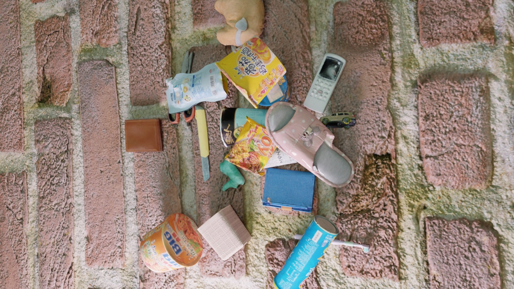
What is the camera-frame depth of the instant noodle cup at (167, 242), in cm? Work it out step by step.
Edges: (139, 244), (202, 244)
Real size across the line of sight ≈ 17.4 cm
Apparent size = 202 - 139 = 63 px
Focal length ≈ 370 px
Depth = focal length × real size / apparent size = 370 × 17.4 / 63 = 102.2 cm
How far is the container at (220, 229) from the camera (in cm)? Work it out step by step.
Edges: (212, 215), (239, 250)
Real size across the line of sight ≈ 11.7 cm
Apparent size = √((239 - 212)² + (250 - 215)²) = 44 px
Depth = focal length × real size / apparent size = 370 × 11.7 / 44 = 98.4 cm
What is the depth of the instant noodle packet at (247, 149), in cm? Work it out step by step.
Edges: (264, 127), (241, 168)
Real size across the line of sight ≈ 11.7 cm
Apparent size = √((264 - 241)² + (168 - 127)²) = 47 px
Depth = focal length × real size / apparent size = 370 × 11.7 / 47 = 92.1 cm
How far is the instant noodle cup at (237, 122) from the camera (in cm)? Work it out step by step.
Edges: (219, 124), (265, 124)
Real size across the line of sight ≈ 11.8 cm
Apparent size = 265 - 219 = 46 px
Depth = focal length × real size / apparent size = 370 × 11.8 / 46 = 94.9 cm
